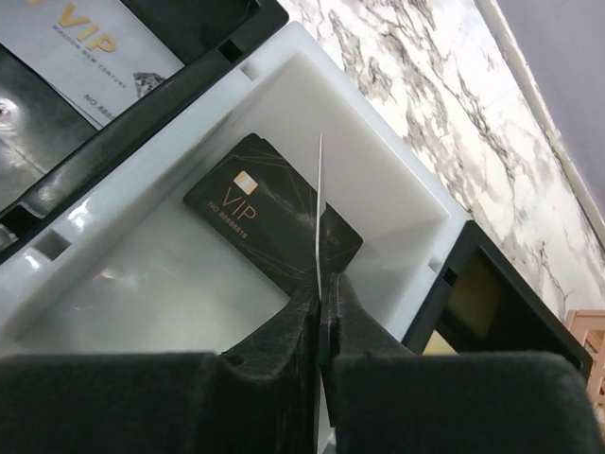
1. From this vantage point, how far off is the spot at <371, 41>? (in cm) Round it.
Roughly 29 cm.
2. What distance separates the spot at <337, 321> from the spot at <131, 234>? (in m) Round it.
Best guess: 0.14 m.
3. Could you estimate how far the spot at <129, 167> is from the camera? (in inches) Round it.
Around 5 in.
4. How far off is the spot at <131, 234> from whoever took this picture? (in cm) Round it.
The camera is 20 cm from the spot at <131, 234>.
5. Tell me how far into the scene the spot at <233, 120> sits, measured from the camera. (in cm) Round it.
It's 17 cm away.
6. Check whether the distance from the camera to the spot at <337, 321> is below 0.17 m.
Yes.
